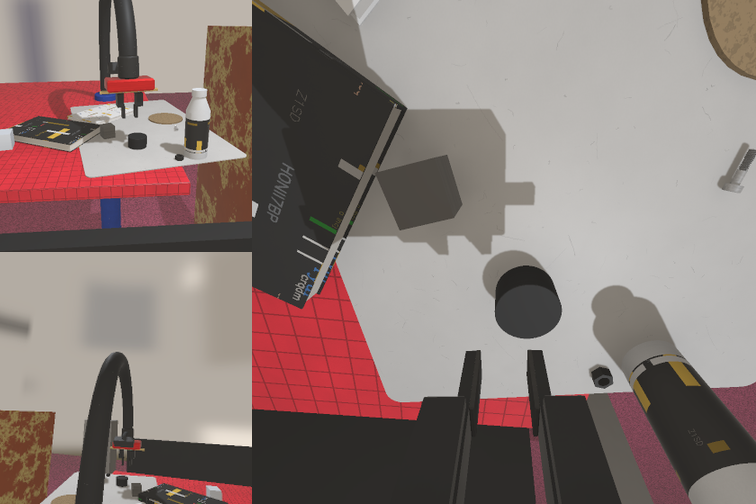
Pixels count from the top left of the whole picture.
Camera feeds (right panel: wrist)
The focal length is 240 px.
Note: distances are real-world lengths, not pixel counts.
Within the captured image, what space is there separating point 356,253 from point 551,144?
0.149 metres

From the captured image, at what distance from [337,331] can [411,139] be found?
6.62 inches

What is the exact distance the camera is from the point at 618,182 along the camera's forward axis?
0.153 m

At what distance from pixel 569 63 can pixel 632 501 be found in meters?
1.466

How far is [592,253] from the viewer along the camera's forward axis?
0.569ft

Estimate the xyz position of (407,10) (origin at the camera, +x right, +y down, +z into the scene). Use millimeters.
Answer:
(-47, -118, 119)

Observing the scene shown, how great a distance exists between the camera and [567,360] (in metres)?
0.216

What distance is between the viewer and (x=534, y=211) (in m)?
0.161

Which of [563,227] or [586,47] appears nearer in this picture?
[586,47]

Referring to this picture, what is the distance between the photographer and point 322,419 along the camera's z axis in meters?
0.482

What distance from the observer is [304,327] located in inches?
7.92

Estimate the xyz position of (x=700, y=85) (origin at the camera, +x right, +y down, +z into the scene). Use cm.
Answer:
(10.6, -9.1, 13.2)

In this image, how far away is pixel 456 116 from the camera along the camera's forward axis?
5.42 inches

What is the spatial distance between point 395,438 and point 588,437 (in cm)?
54.8

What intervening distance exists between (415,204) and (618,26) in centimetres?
13.6

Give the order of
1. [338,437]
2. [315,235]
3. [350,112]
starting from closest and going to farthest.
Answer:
1. [350,112]
2. [315,235]
3. [338,437]

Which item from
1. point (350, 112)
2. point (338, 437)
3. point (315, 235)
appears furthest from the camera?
point (338, 437)

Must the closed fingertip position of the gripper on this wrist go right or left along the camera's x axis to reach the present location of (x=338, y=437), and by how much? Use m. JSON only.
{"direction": "left", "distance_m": 0.311}

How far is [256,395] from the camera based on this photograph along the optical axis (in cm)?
23.5

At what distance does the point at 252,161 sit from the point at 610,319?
252 mm

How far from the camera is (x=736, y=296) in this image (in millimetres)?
190

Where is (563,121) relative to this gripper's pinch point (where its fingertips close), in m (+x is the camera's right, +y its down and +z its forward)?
(0.034, -0.128, 0.020)

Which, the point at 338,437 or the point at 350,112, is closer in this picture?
the point at 350,112

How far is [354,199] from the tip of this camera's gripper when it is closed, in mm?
128

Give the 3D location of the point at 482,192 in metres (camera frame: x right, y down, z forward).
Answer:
(-0.014, -0.038, 0.155)

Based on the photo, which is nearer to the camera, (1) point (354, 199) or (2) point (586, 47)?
(2) point (586, 47)
